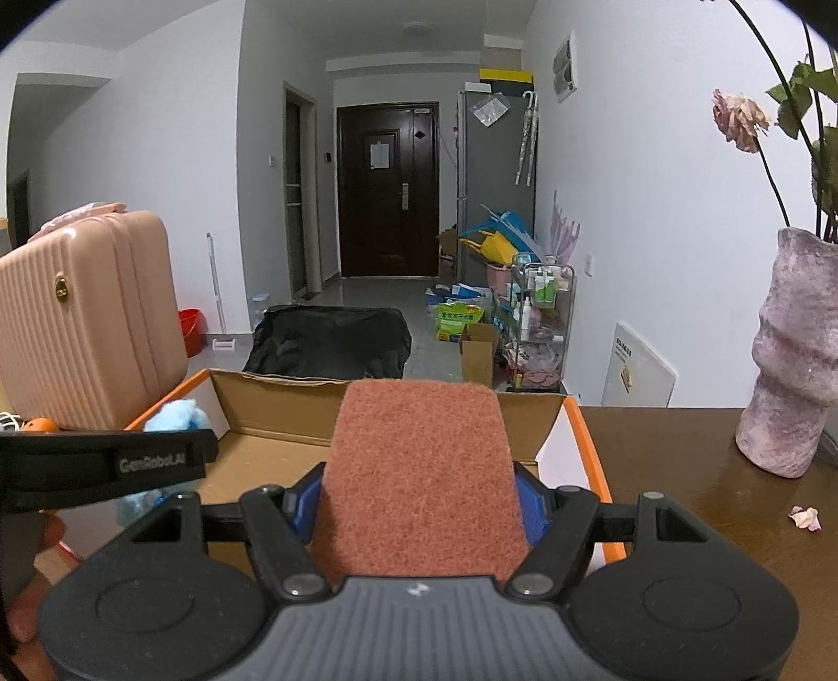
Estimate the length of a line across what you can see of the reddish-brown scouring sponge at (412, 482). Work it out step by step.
True size ≈ 6.5 cm
Edge pixels: (322, 482), (523, 482)
Size in the image = 523 − 322 = 201 px
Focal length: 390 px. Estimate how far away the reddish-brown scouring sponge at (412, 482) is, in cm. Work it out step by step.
Distance = focal length × true size / size in the image = 390 × 6.5 / 201 = 12.6 cm
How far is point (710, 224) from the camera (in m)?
0.641
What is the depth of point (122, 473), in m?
0.105
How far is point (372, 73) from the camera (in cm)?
340.9
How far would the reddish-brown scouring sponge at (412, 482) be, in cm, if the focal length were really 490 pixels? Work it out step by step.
Distance = focal length × true size / size in the image = 490 × 6.5 / 201 = 15.8 cm
